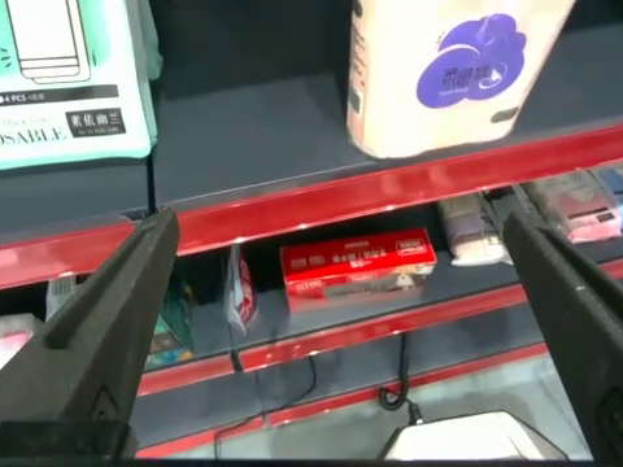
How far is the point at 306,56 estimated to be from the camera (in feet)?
1.53

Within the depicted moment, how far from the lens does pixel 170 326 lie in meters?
0.59

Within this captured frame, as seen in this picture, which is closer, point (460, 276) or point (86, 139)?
point (86, 139)

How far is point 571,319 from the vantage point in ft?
0.30

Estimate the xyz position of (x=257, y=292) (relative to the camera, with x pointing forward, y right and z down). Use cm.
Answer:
(76.2, -9.7, 10.7)

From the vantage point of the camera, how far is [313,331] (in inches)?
28.74

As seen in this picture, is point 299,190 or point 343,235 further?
point 343,235

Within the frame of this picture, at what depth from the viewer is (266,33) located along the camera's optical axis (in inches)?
19.35

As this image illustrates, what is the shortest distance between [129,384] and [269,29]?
1.593 feet

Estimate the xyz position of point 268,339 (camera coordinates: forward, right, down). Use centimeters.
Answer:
(72.4, -7.5, 18.2)

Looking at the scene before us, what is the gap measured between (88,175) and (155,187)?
63mm

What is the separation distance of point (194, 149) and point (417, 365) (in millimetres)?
885

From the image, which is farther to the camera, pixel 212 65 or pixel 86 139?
pixel 212 65

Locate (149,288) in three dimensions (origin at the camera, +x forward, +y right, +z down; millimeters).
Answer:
(103, -39, 14)

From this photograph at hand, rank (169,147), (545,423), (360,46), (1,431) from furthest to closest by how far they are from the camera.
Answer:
(545,423)
(169,147)
(360,46)
(1,431)

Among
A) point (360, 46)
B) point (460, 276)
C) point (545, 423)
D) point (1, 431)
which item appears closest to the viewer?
point (1, 431)

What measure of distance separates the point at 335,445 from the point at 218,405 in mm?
314

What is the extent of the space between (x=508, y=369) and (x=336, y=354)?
0.53 metres

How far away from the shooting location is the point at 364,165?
14.78 inches

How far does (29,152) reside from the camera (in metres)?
0.36

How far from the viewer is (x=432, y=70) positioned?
312 mm

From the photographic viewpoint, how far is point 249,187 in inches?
14.23

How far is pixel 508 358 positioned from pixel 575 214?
1.614 feet
